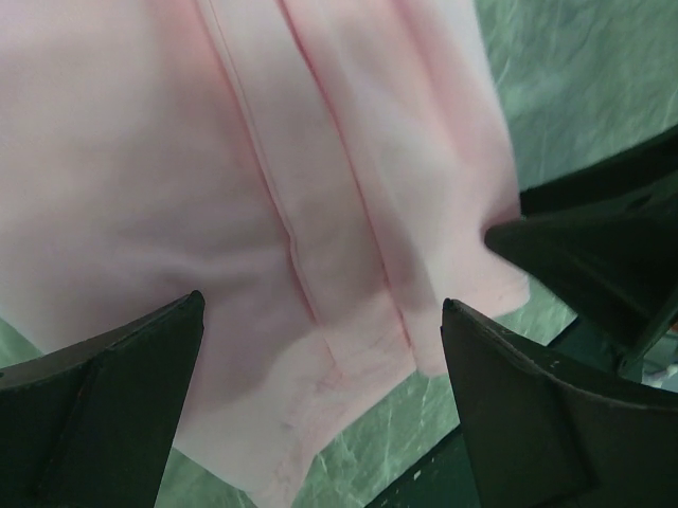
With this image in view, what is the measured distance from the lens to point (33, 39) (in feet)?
0.369

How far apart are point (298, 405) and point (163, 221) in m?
0.099

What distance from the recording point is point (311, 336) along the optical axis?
180mm

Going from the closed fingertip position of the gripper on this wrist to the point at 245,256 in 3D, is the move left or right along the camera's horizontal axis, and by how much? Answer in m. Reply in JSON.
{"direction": "left", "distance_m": 0.029}

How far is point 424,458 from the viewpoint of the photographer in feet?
0.831

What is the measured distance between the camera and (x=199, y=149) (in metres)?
0.140

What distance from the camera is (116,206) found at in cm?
13.2

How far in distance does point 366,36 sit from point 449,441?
0.772 ft

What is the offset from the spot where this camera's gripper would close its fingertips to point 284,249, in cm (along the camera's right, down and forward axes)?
(-1.5, -2.1, 1.6)

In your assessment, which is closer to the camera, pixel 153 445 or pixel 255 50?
pixel 153 445

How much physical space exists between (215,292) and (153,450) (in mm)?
58

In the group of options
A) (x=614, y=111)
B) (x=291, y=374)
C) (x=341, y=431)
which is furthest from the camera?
(x=614, y=111)

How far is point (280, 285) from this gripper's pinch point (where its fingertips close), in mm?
25

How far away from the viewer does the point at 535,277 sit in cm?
19.3

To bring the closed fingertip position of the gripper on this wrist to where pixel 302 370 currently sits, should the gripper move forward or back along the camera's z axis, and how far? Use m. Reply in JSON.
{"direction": "forward", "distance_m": 0.032}

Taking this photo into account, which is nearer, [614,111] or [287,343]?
[287,343]

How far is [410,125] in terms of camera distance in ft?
0.589

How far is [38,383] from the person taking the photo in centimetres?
7.0

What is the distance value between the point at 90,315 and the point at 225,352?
48 mm

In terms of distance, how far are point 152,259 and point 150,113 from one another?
4.7cm

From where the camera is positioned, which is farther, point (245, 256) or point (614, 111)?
point (614, 111)

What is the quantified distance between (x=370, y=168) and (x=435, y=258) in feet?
0.191

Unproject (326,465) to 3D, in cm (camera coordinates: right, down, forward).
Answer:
(-0.5, 10.8, 21.3)

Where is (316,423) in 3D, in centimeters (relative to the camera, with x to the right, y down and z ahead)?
(-1.0, 7.8, 19.3)

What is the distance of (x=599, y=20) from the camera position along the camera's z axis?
23.6cm

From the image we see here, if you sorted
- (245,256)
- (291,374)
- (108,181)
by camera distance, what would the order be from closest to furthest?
(108,181) < (245,256) < (291,374)

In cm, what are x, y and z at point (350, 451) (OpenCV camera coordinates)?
(0.7, 10.3, 21.9)
